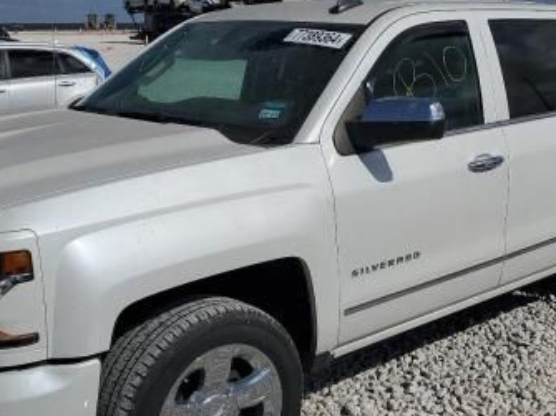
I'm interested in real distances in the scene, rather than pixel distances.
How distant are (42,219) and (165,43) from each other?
85.4 inches

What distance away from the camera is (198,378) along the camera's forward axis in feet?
9.96

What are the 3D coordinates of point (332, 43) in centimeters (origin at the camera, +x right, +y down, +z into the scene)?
(24, -71, 374)

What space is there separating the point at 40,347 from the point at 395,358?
8.25 feet

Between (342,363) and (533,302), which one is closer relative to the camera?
(342,363)

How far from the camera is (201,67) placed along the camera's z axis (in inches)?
165

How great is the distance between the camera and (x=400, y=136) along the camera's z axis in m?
3.32

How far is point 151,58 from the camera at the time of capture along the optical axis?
450cm

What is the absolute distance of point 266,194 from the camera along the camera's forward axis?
3.13m

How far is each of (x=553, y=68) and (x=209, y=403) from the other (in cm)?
277

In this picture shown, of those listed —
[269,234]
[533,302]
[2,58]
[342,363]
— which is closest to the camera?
[269,234]

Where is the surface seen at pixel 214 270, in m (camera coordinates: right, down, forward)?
(-0.22, 0.22, 2.95)

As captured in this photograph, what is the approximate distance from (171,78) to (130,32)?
63.3 meters

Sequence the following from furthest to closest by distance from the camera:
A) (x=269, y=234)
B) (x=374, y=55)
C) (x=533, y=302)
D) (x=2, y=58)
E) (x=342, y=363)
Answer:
(x=2, y=58) → (x=533, y=302) → (x=342, y=363) → (x=374, y=55) → (x=269, y=234)

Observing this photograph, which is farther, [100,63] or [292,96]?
[100,63]

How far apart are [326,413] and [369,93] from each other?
1553mm

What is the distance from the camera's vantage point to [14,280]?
100 inches

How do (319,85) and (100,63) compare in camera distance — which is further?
(100,63)

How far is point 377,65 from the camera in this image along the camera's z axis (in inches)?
145

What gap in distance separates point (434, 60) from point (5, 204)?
2155 mm

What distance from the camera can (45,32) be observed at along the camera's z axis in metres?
70.6

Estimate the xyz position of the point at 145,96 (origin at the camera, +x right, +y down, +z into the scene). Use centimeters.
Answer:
(-64, -54, 418)

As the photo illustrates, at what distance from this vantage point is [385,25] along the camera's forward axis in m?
3.78
